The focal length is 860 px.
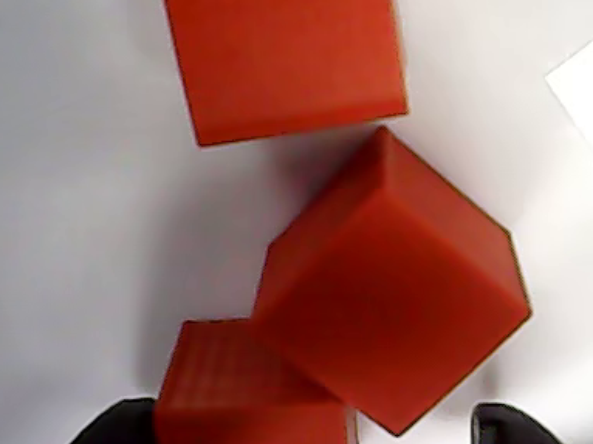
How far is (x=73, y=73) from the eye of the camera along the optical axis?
100 mm

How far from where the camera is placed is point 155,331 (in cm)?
11.0

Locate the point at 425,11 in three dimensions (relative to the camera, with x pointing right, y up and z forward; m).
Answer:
(0.014, 0.024, 0.092)

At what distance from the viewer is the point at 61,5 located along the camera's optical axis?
0.316ft

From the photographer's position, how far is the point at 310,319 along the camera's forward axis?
8.3cm

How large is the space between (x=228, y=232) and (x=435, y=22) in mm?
36

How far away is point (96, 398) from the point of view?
0.11m

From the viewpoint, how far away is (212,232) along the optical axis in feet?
0.34

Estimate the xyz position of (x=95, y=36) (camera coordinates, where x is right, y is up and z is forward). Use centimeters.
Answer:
(-2.5, 2.3, 9.8)

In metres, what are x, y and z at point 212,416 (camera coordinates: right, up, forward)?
(-0.009, -0.020, 0.087)

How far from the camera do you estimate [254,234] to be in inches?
4.12

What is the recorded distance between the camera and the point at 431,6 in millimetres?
92

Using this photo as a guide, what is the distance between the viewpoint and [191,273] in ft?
0.35
